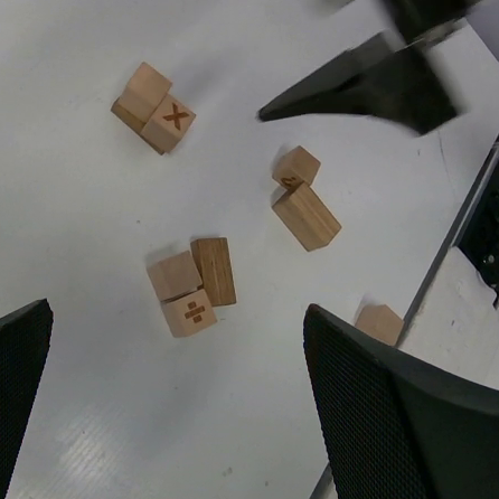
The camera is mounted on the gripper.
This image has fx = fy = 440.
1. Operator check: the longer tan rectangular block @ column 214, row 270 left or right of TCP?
Right!
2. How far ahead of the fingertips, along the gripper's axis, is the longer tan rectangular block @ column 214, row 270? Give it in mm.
153mm.
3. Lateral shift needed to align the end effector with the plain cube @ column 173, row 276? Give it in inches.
It's 0.4in to the left.
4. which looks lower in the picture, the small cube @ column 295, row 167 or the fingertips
In the picture, the fingertips appear lower than the small cube @ column 295, row 167.
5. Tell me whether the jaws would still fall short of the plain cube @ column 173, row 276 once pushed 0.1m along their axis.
Yep.
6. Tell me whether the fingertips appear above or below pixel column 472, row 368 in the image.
In the image, the fingertips are above pixel column 472, row 368.
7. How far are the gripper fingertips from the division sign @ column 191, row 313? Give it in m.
The division sign @ column 191, row 313 is 0.200m away.
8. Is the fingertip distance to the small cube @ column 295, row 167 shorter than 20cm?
Nope.
